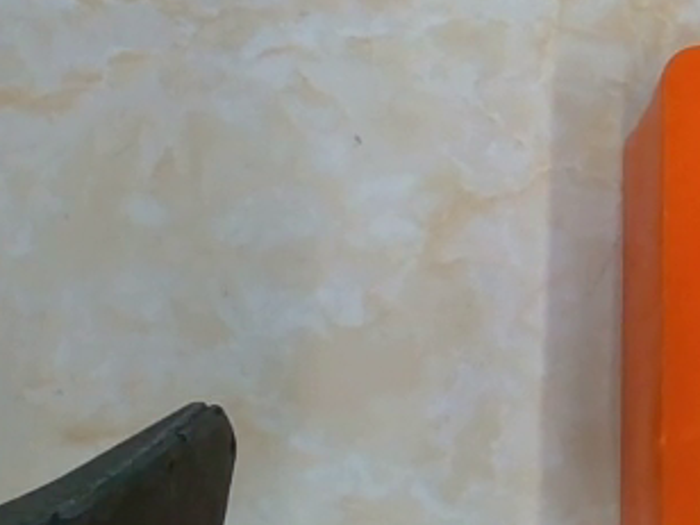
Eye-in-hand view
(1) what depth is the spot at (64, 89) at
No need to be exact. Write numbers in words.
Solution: four hundred three millimetres
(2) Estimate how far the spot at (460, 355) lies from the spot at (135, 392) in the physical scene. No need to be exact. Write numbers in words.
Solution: one hundred eighteen millimetres
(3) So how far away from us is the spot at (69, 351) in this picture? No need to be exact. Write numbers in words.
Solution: three hundred seventy-four millimetres
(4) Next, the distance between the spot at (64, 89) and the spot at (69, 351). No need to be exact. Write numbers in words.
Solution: one hundred three millimetres
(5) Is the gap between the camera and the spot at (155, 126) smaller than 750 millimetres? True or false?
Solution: true
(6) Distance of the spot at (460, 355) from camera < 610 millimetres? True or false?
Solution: true
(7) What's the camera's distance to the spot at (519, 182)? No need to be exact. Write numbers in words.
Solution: three hundred eighty-six millimetres
